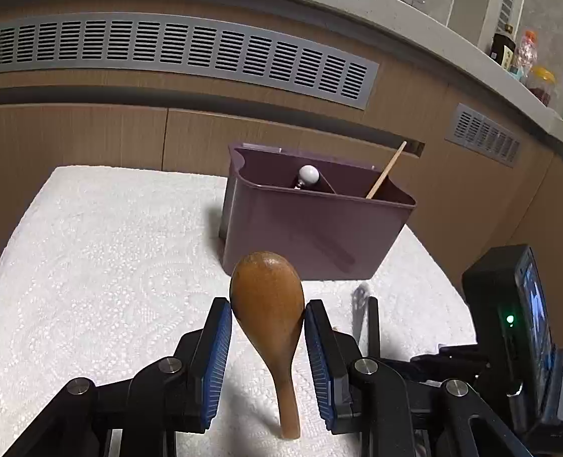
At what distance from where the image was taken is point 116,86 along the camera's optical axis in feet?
1.12

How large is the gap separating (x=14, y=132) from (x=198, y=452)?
48.9 cm

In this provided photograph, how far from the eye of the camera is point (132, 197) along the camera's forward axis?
35.4cm

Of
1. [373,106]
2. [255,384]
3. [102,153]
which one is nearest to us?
[255,384]

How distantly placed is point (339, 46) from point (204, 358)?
0.43m

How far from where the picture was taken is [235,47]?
0.35 meters

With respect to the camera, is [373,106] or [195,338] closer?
[195,338]

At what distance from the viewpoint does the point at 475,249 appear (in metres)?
0.77

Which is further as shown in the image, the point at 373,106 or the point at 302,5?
the point at 373,106

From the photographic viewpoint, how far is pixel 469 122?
50.5 cm

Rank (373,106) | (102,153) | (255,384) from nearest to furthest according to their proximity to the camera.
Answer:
(255,384)
(102,153)
(373,106)

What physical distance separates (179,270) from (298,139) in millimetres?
279

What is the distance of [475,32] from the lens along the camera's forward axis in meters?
0.76

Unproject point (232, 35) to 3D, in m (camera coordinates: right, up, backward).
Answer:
(-0.062, 0.252, -0.343)

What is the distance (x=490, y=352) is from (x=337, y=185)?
257 millimetres

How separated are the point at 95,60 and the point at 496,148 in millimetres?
776

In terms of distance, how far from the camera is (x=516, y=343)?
101 mm

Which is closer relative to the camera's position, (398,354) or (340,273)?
(398,354)

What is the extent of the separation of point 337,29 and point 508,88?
38.3 centimetres

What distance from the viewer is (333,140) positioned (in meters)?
0.47

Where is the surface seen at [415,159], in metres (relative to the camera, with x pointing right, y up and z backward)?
(0.252, 0.129, -0.530)

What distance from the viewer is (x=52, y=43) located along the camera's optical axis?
272mm

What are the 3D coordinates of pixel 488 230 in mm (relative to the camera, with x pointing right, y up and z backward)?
(586, -7, -728)
